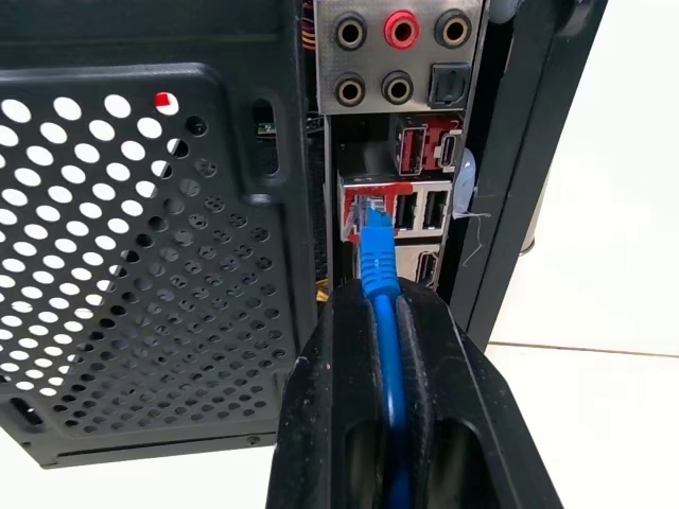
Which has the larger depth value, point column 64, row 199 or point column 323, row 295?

Point column 323, row 295 is farther.

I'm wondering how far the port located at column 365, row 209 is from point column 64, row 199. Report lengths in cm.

Roughly 7.7 cm in a straight line.

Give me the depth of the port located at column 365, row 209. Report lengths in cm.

Maybe 11.3 cm.

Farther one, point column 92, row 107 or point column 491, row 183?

That would be point column 491, row 183.

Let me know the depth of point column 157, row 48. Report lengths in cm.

Point column 157, row 48 sits about 8.6 cm away.

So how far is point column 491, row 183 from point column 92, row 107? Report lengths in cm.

Just about 10.1 cm.

